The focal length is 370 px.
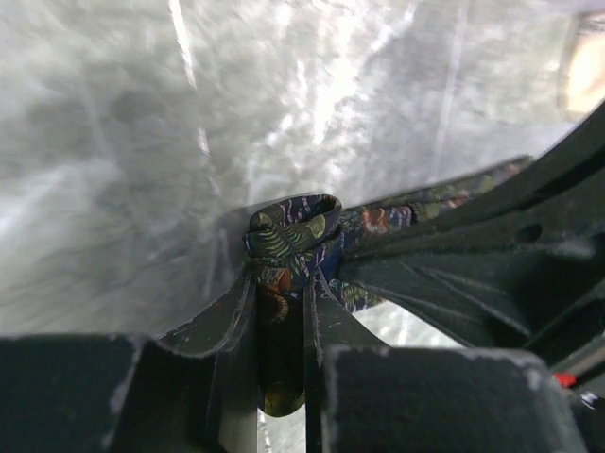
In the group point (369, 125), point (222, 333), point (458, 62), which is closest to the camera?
point (222, 333)

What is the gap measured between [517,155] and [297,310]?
318 mm

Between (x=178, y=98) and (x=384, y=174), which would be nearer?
(x=178, y=98)

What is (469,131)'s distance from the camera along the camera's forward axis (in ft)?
0.907

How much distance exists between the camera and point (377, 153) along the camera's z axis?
0.210 m

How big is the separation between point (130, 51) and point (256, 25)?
0.172ft

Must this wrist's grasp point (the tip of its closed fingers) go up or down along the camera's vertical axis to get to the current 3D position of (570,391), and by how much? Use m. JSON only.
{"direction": "down", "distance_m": 0.041}

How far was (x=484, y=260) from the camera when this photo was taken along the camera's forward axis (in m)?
0.134

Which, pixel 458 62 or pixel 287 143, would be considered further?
pixel 458 62

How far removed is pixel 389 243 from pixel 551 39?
0.338m

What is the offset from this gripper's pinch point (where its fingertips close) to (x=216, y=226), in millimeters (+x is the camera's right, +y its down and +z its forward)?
(-28, -18, 2)

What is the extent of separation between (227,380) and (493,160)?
318 mm

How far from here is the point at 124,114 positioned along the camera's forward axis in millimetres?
121

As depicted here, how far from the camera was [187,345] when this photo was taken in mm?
70

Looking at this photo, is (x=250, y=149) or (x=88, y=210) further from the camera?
(x=250, y=149)

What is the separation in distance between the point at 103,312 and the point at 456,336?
5.45 inches

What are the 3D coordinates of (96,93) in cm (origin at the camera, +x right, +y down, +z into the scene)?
(-6.4, -4.2, 11.5)

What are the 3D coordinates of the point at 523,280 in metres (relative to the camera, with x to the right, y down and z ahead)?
(0.082, 0.019, 0.135)

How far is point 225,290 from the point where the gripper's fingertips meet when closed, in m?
0.029

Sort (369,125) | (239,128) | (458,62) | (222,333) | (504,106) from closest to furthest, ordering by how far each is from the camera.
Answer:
1. (222,333)
2. (239,128)
3. (369,125)
4. (458,62)
5. (504,106)

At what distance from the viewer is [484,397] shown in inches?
1.20

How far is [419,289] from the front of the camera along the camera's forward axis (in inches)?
6.18

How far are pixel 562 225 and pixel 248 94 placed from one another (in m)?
0.120

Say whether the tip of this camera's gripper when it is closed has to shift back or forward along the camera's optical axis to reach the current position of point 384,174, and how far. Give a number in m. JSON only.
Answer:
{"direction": "forward", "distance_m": 0.068}

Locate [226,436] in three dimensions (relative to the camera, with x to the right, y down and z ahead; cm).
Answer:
(-1.5, 4.1, 7.2)

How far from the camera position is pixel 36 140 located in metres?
0.107

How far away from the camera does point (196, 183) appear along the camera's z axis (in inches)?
5.59
